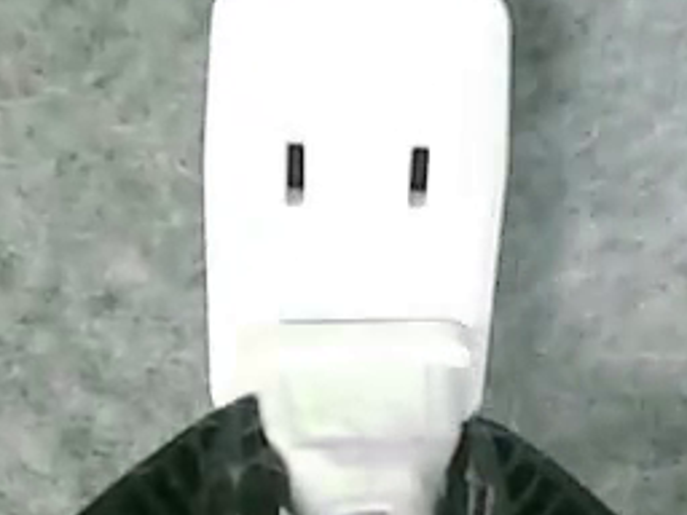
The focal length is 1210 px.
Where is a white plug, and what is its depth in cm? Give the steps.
Location: (358, 87)
Edge pixels: (209, 263), (496, 273)
Size in the image = √((496 - 209)² + (273 - 263)²) = 287 px
True size ≈ 2.8 cm
Depth = focal length · true size / size in the image = 1210 · 2.8 / 287 = 11.8 cm
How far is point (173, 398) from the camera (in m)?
0.156
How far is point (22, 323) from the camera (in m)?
0.152
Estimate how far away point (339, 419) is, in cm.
12.1
